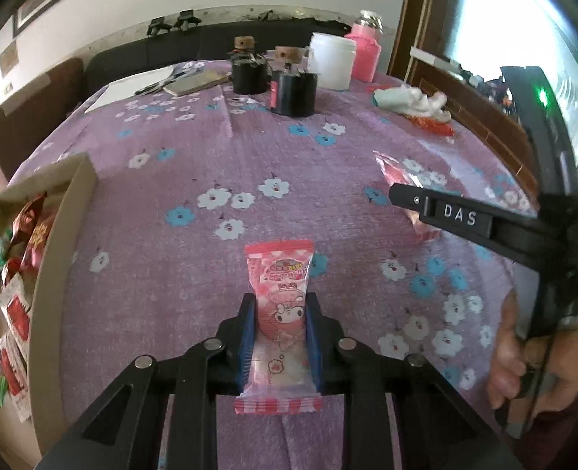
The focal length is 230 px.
Any pink bottle in view? Yes or no? -> Yes
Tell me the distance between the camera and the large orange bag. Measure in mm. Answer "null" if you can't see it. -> null
How much greater is the camera distance to the point at 373,84 than to the white tub at pixel 332,62? Measure in mm. Answer "null" if you can't see it. -> ~100mm
